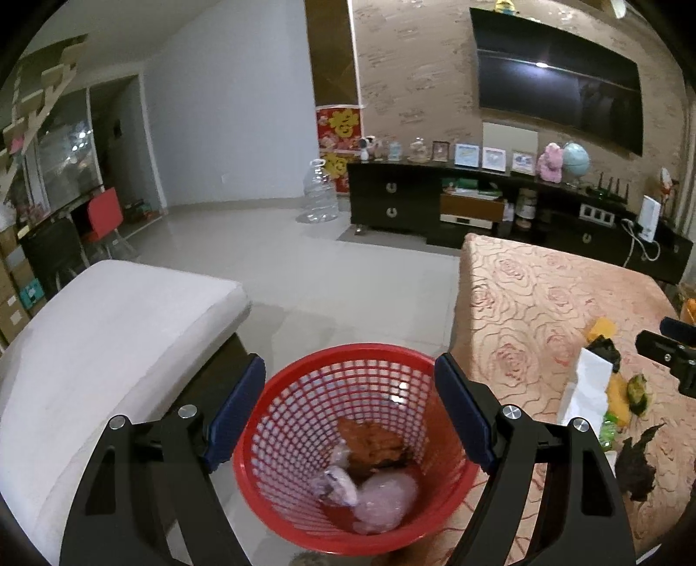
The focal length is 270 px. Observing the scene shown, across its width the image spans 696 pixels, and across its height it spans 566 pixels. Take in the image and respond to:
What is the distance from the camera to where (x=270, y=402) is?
243 mm

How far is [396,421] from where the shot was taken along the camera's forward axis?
0.998 ft

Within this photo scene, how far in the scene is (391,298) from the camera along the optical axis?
1.085 meters

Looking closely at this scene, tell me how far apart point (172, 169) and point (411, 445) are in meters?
3.441

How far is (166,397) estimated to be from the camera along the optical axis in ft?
1.057

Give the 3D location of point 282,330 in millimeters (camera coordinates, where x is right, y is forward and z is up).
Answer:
(-245, 977, -152)

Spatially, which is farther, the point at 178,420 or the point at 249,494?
the point at 249,494

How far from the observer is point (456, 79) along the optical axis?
1.173m

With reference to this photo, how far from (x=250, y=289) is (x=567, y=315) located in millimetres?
1208

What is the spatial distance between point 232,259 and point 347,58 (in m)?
1.531

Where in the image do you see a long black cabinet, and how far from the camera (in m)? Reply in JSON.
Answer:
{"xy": [392, 205], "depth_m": 1.385}

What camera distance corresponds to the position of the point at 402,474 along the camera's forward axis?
0.833ft

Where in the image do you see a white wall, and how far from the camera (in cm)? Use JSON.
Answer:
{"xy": [226, 109], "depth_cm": 181.3}

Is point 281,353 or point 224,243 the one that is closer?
point 281,353

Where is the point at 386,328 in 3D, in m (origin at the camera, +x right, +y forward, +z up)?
(0.135, 0.947, -0.139)

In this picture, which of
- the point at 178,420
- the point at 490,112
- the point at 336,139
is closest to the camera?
the point at 178,420

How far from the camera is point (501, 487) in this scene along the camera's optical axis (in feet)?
0.141

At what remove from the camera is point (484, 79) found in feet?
3.290

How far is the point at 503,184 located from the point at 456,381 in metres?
1.542
